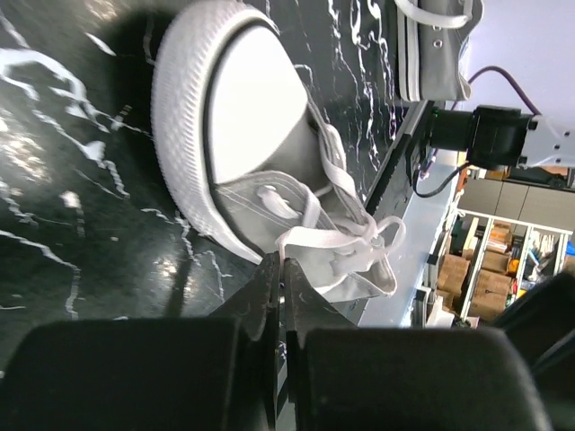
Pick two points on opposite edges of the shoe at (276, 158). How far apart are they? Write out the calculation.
Actual size: about 8.6 cm
Opposite edges: (187, 217), (328, 125)
Size in the image = sqrt((328 - 187)^2 + (217 - 125)^2) = 168 px
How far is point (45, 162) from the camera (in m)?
0.12
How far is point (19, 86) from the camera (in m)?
0.11
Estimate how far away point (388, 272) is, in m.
0.29
